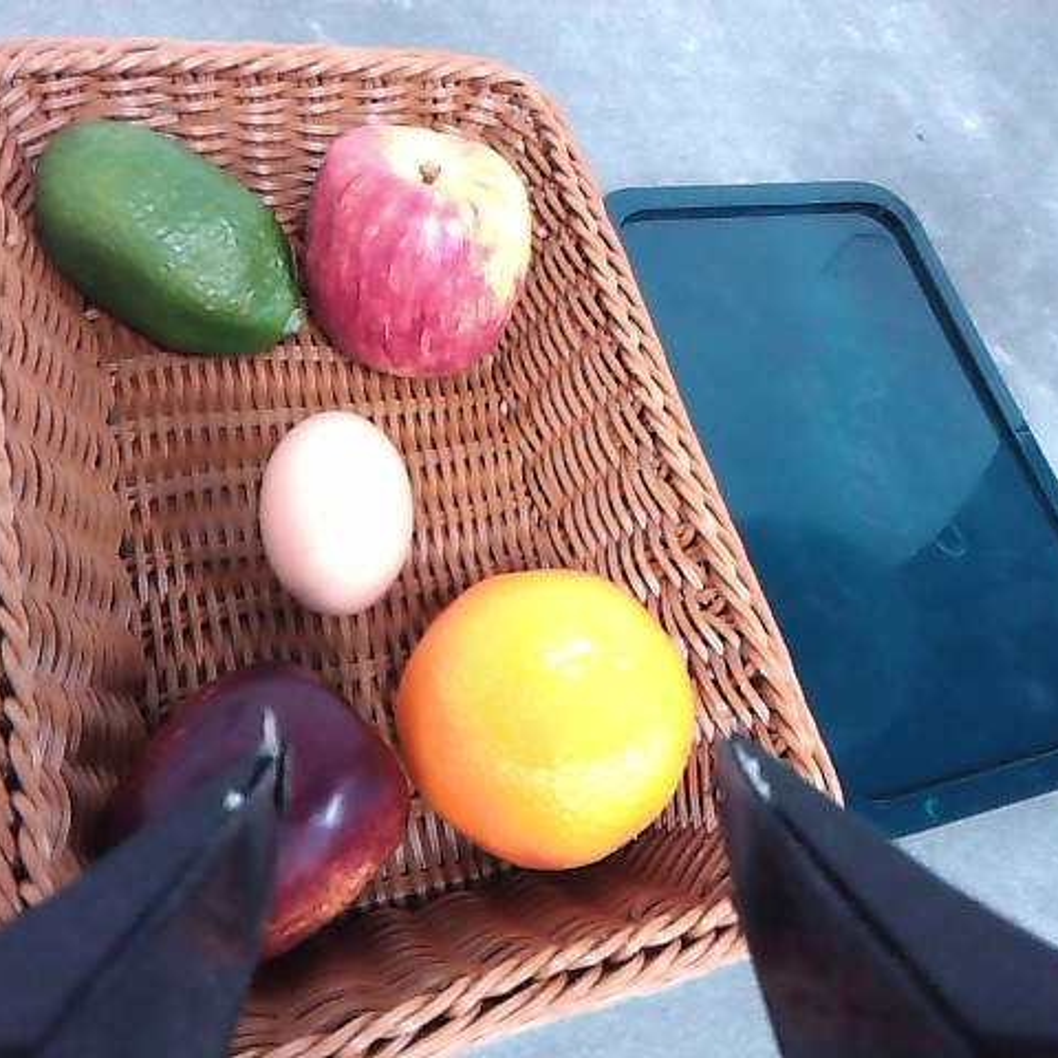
1. Split the photo with one vertical cut so the green fruit @ (168, 236) and the apple land in different parts: is the apple in the right or left part?
right
2. If the gripper drifted off the green fruit @ (168, 236) and ended up over the egg @ (336, 510), which way did it drift, right or left?
right
3. Turning the photo upside down by spinning it 180 degrees, on which side would the basket @ (45, 530) appear, left or right?
right
